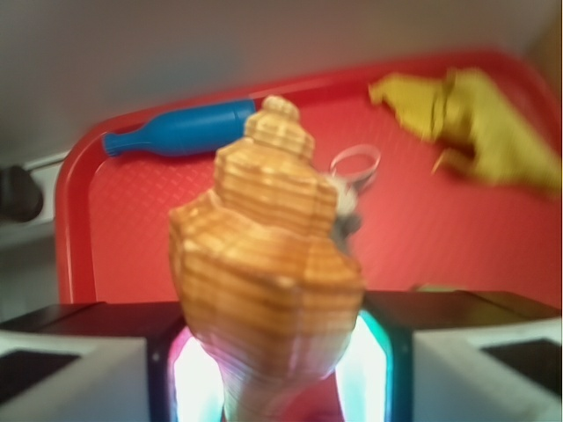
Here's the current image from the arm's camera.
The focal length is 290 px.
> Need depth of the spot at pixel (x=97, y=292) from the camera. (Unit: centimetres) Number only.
21.0
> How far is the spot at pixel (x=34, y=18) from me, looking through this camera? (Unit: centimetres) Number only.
15.4
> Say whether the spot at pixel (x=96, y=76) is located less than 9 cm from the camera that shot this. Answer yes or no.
No.
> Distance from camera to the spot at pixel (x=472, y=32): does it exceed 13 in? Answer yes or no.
No.
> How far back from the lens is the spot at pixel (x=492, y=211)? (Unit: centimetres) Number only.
21.4
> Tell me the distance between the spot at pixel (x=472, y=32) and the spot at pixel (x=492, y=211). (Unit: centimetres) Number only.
15.3
